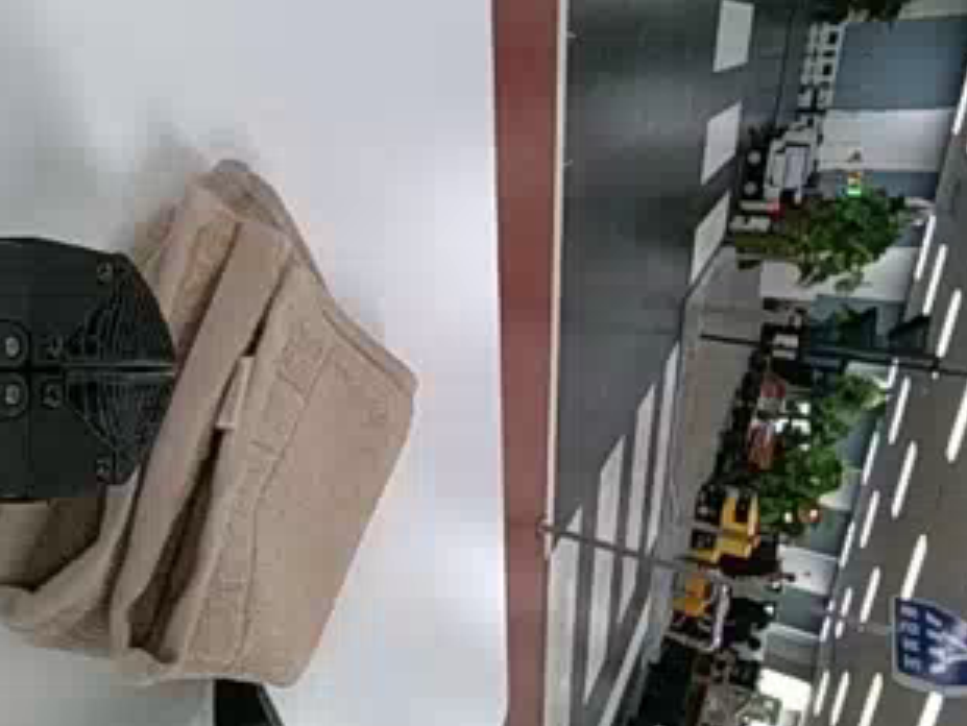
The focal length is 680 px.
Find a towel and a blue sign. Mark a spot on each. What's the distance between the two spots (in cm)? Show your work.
Towel: at (170, 574), depth: about 28.1 cm
Blue sign: at (952, 661), depth: about 249.8 cm
Gap across the image: about 238.3 cm
Depth gap = 249.8 - 28.1 = 221.7 cm
Straight-line distance = sqrt(gap across the image^2 + depth gap^2) = sqrt(238.3^2 + 221.7^2) = 325.5 cm
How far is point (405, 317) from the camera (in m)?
0.45
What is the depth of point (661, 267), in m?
5.04
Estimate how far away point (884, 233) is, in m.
7.89
